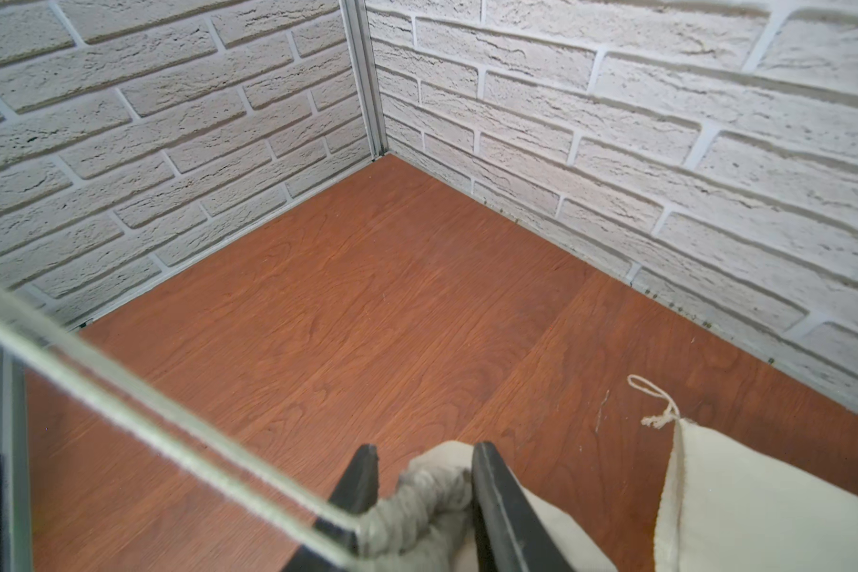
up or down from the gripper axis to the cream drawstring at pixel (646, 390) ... down
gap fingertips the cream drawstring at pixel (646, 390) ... 38 cm
